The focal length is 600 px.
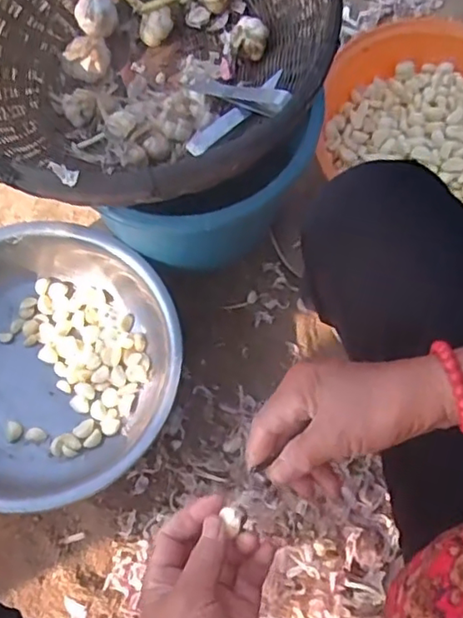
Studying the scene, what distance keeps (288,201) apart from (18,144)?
39.5 cm

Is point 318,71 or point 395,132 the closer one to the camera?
point 318,71

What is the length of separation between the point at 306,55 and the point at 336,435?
16.22 inches

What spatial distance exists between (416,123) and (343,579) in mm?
598

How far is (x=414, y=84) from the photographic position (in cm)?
86.4

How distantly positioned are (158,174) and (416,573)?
352 millimetres

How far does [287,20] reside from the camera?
2.076 ft

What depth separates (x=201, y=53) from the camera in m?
0.664

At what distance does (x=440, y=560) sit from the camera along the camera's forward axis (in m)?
0.348

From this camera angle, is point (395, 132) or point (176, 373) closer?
point (176, 373)

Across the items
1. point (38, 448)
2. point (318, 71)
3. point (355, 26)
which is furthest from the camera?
point (355, 26)

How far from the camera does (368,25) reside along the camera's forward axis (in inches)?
38.22

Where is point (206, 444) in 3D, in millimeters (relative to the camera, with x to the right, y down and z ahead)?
(-35, 176, 781)

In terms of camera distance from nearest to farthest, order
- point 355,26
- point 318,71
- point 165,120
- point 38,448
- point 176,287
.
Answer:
point 318,71, point 165,120, point 38,448, point 176,287, point 355,26

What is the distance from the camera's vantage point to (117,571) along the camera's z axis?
72.4 cm

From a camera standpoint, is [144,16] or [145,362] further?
[145,362]

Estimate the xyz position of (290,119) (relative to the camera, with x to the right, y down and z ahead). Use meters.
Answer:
(0.049, -0.165, 0.530)

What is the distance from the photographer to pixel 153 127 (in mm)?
609

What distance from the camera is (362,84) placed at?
89.5 centimetres

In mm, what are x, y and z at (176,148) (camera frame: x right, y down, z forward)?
(-57, -163, 606)

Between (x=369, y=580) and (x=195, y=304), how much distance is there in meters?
0.410

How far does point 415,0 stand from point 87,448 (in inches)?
33.46

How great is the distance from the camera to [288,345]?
32.89 inches
